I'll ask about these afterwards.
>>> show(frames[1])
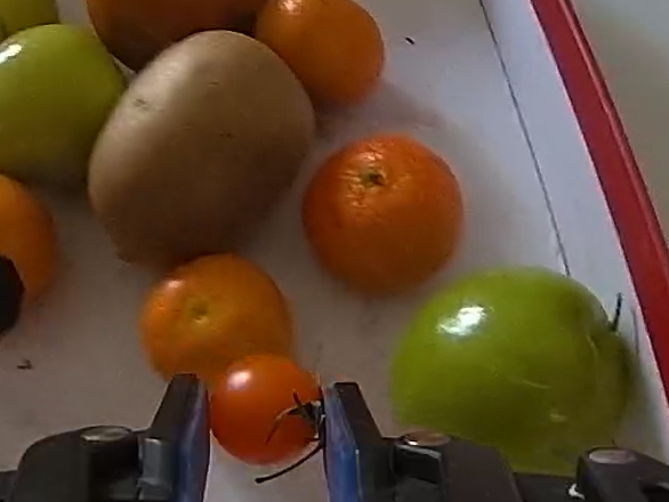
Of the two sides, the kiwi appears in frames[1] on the left.
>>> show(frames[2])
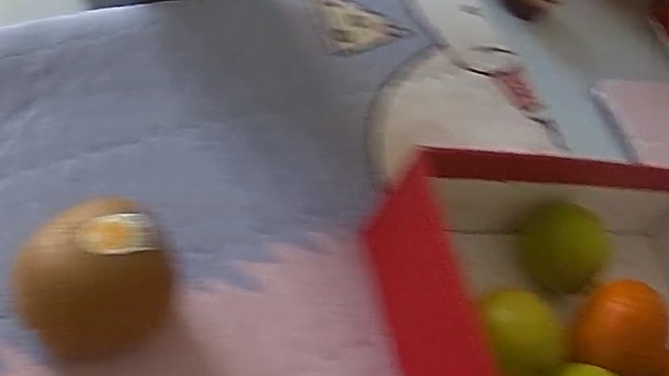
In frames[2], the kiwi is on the left.
